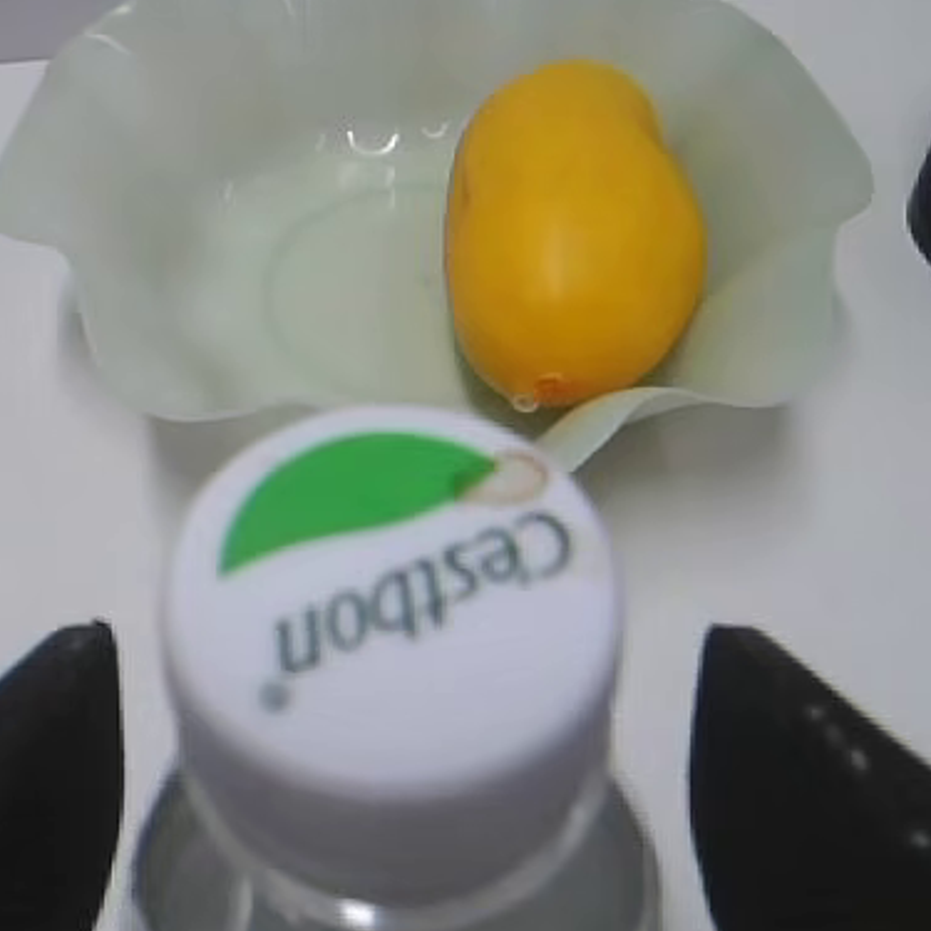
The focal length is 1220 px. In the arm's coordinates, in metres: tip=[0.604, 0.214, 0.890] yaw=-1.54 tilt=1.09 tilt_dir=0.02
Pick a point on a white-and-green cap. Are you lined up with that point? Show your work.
White-and-green cap: at (395, 594)
Spot straight below the gripper: (402, 749)
Gap right in the picture ≈ -0.002 m
Gap up in the picture ≈ -0.007 m, after correcting for the viewing angle (in raw pixels, the point is above the landing spot)
Picture right, in the arm's axes = (cos(yaw), sin(yaw)) = (cos(-1.54), sin(-1.54)) = (0.031, -1.000)
Picture up, in the arm's axes = (-sin(yaw), cos(yaw)) = (1.000, 0.031)
Move = gap right · picture right + gap up · picture up = -0.002 · (0.031, -1.000) + (-0.007) · (1.000, 0.031) = (-0.007, 0.002) m
Target = tip + move = (0.604, 0.214) + (-0.007, 0.002) = (0.597, 0.216) m
Length of the move = √((-0.007)² + 0.002²) = 0.007 m
Lined up (within 0.02 m)? 0.007 < 0.02, so yes
